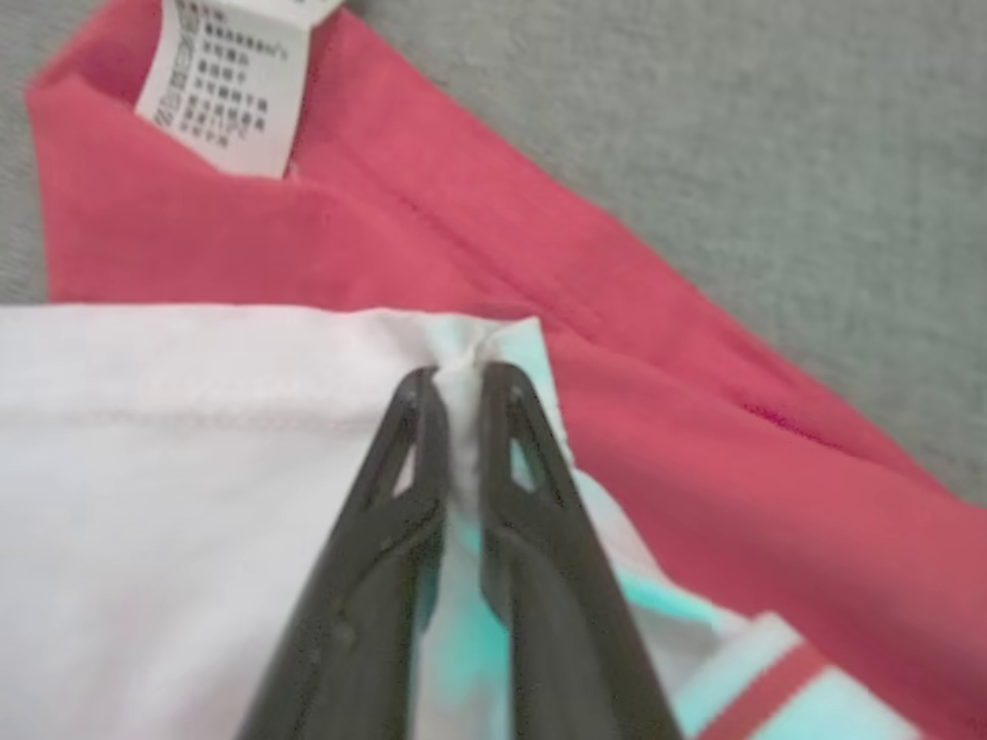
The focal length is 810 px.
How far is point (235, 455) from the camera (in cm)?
10.7
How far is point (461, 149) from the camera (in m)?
0.13
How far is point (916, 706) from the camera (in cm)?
9.7
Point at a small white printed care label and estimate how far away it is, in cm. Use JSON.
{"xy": [246, 49], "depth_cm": 12.8}
